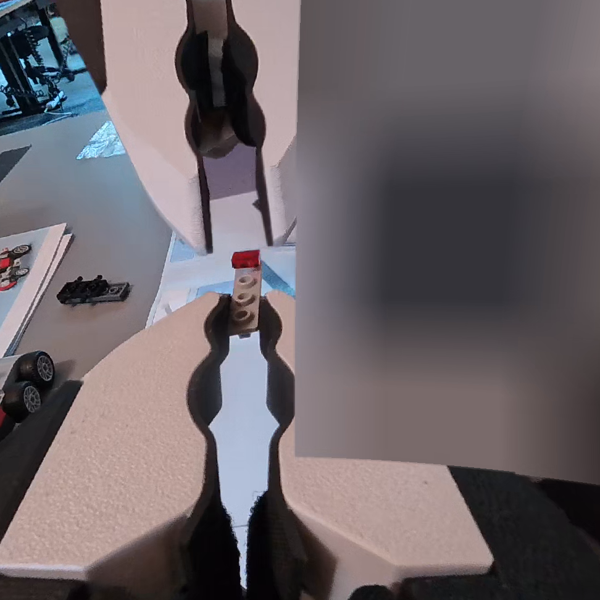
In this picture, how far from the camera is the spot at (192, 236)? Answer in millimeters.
139 mm, roughly.

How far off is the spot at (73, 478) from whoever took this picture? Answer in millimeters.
It's 70 mm away.

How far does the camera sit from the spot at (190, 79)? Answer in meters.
Roughly 0.161 m.

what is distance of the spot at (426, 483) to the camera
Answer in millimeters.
75 mm from the camera.

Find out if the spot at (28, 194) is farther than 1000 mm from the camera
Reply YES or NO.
NO

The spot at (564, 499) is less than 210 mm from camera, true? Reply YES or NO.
YES

